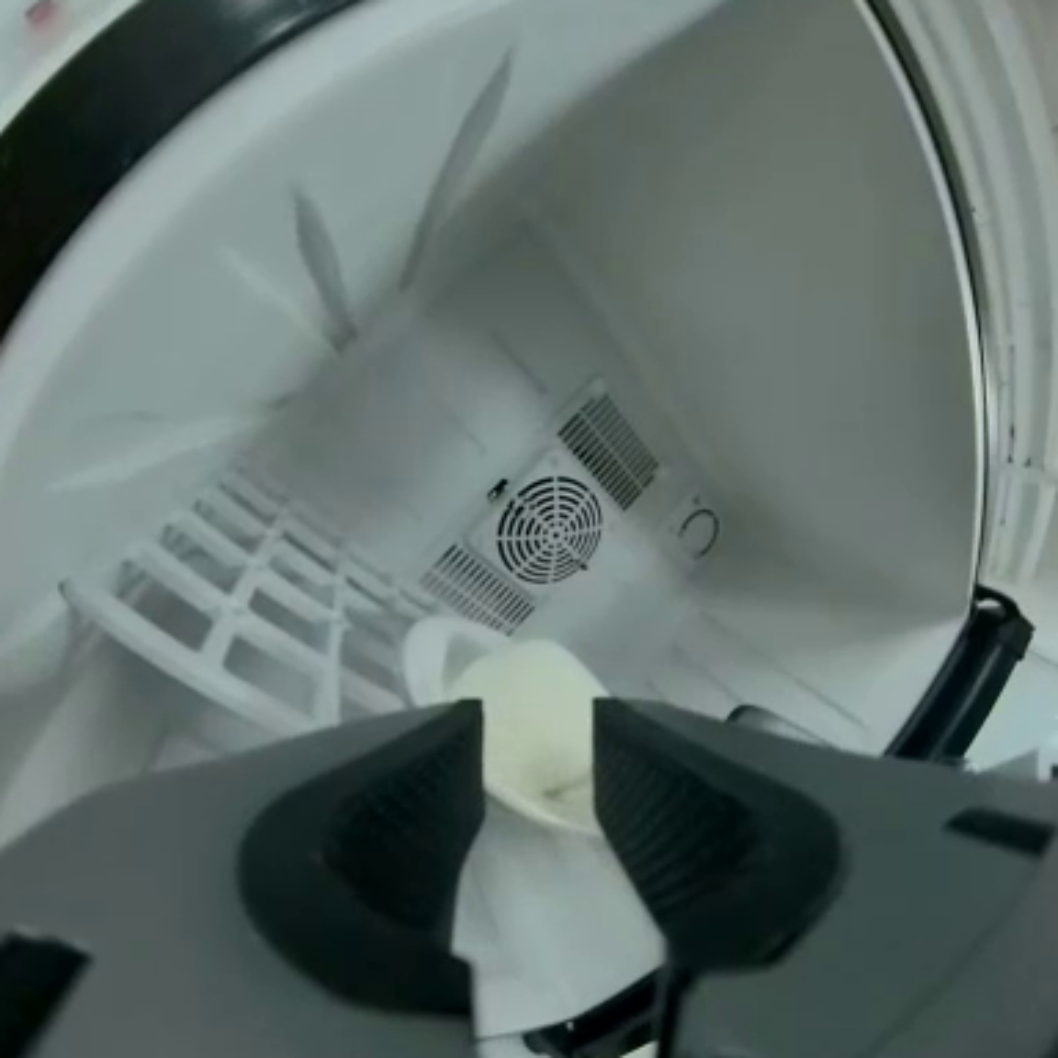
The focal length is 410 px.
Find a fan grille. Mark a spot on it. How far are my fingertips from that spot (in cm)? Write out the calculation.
Where the fingertips would meet: at (580, 688), depth ≈ 11.0 cm
Fan grille: at (555, 535), depth ≈ 28.9 cm
Forward = object depth - fingertip depth = 28.9 - 11.0 = 17.9 cm
Right of the fingertips ≈ -0.6 cm
Down from the fingertips ≈ -2.6 cm
Total distance = sqrt(forward^2 + right^2 + down^2) = sqrt(17.9^2 + (-0.6)^2 + (-2.6)^2) = 18.1 cm
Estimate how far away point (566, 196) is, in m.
0.193
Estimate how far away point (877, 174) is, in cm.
9.0
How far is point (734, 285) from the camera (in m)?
0.173
